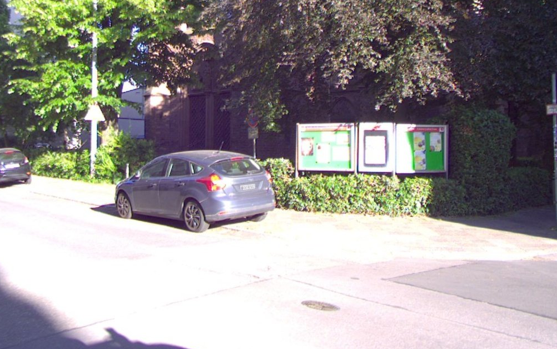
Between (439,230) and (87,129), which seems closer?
(439,230)

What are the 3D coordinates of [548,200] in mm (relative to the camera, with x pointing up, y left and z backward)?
(-602, -6955, -15810)

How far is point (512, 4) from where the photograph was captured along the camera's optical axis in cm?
1388

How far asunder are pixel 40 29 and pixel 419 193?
16.1 meters

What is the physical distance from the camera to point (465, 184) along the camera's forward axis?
42.6ft

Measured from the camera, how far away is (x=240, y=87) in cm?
1936

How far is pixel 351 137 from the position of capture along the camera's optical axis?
13008 mm

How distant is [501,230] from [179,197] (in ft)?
19.7

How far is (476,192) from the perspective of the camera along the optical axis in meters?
13.2

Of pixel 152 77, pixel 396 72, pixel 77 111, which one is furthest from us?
pixel 152 77

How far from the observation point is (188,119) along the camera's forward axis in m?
38.2

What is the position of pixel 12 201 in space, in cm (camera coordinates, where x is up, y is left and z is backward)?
(-77, 759, -1488)

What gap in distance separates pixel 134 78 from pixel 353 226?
1740 cm

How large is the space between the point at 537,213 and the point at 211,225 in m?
7.74

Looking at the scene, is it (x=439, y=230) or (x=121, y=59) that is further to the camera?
(x=121, y=59)

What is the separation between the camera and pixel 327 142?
43.3 ft

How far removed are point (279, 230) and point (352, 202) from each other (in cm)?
314

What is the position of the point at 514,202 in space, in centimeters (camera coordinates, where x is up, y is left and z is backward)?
(-61, -547, -1414)

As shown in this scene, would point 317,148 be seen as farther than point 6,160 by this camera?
No

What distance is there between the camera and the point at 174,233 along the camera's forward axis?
971cm

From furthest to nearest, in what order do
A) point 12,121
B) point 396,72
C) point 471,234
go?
point 12,121 → point 396,72 → point 471,234

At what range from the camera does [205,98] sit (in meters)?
36.9

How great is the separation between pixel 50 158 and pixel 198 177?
1721cm
